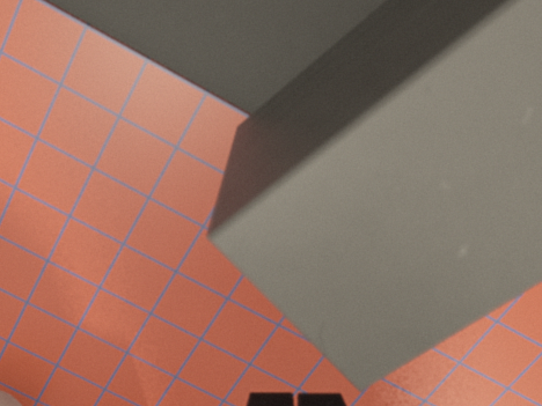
How far is the block at pixel 483,126 from where the picture was taken, in inches? A rough figure will do. 3 inches
Tell me the distance from the camera to the point at 123,324. I need it in inches. A rough figure will do. 6 inches
So how far is the point at 123,324 from the block at pixel 483,126, in inches? A rough figure will do. 5 inches
Estimate the camera's range to the point at 109,197. I need it in inches. A rough figure will do. 6 inches
depth from camera for the point at 80,393
I need it in inches. A rough figure will do. 7 inches
Depth of the point at 327,45 from the viewer, in inches? A rough figure will do. 5 inches
From where this photo was taken, how far away is the point at 324,29, in inches? A rough figure will do. 5 inches
Estimate depth: the point at 143,23. I need it in inches. A rough figure will do. 5 inches
